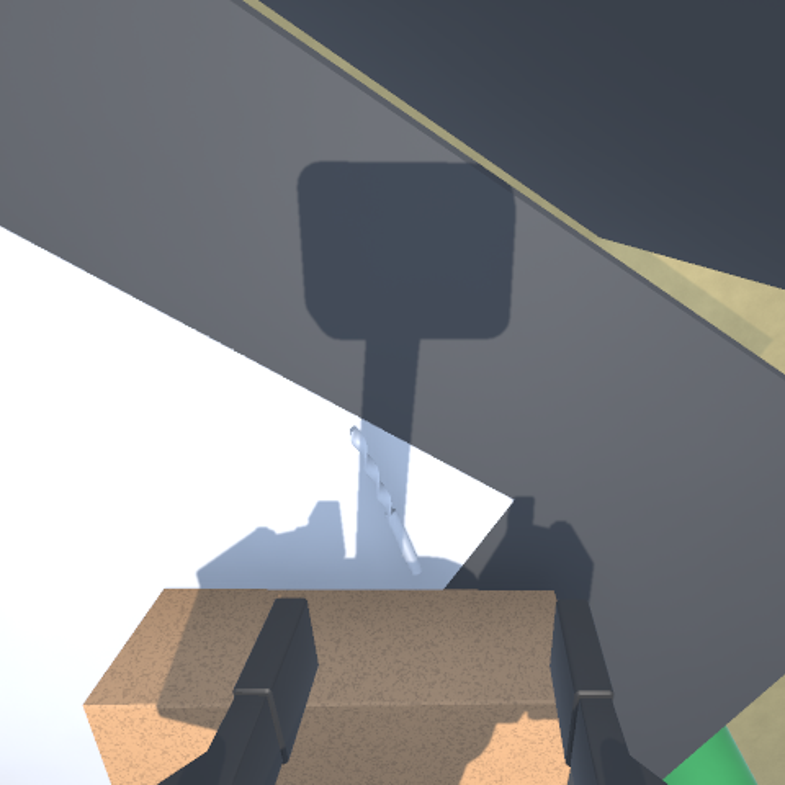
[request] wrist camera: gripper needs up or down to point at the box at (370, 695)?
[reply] down
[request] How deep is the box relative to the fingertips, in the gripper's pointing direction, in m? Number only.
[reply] 0.018
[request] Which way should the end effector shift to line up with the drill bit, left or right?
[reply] left
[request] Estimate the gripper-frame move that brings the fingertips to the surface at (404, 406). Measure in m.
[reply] left by 0.015, up by 0.034, forward by 0.070
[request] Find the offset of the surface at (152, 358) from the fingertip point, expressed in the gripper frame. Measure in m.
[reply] left by 0.101, up by 0.054, forward by 0.065
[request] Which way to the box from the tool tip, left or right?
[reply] left
